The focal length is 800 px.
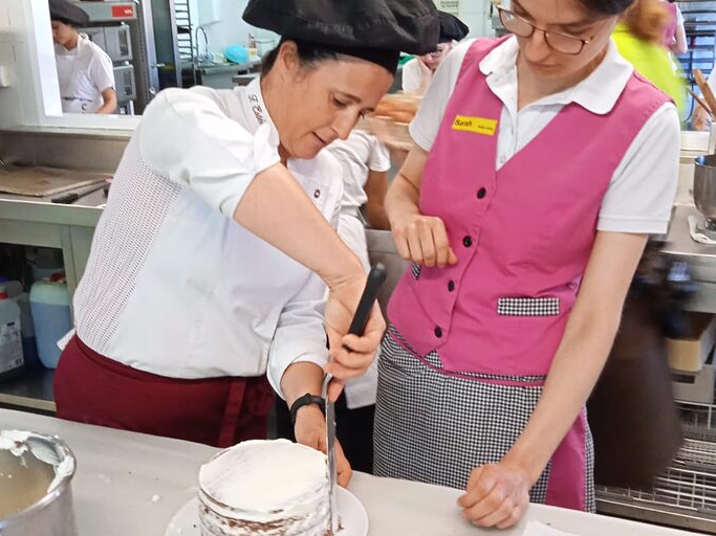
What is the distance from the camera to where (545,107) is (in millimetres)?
1155

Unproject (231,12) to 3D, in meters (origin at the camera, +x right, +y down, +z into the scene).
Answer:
(-1.09, -2.21, 6.90)

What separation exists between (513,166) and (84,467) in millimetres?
734

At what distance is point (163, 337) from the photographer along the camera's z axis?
3.89 ft

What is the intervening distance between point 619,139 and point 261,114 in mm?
514

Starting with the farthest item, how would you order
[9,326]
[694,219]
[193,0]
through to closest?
[193,0] → [9,326] → [694,219]

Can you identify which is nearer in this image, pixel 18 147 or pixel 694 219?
pixel 694 219

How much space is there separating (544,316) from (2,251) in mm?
2566

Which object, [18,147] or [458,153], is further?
[18,147]

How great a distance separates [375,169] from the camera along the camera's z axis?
83.1 inches

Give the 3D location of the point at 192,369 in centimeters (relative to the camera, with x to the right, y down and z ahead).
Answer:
(-25, 15, 121)

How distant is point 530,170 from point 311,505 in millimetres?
589

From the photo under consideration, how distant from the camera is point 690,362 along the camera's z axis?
2.04m

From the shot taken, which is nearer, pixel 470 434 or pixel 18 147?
pixel 470 434

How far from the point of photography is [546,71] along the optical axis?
43.8 inches

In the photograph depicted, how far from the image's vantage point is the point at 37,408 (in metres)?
2.73

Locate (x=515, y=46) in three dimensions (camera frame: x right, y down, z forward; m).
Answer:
(0.24, -0.34, 1.23)

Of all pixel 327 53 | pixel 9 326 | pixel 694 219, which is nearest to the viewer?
pixel 327 53

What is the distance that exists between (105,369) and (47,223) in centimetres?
139

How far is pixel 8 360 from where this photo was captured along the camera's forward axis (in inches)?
110

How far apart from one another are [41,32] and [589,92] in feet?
7.99

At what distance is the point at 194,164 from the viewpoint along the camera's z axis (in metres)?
0.98

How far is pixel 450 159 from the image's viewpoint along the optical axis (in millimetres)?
1225
